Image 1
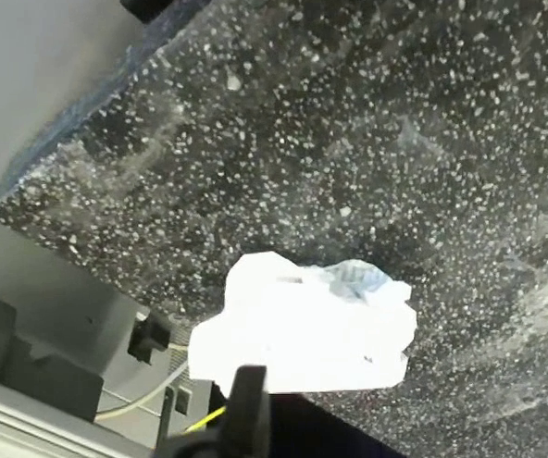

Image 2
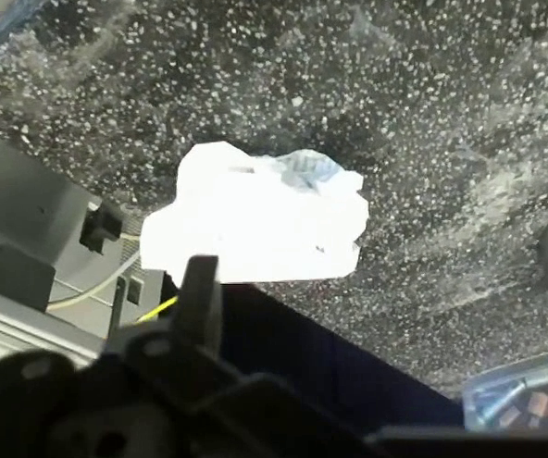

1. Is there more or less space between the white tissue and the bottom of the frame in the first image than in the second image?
less
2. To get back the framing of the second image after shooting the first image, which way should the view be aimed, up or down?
down
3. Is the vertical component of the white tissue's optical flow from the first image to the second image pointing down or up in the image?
up
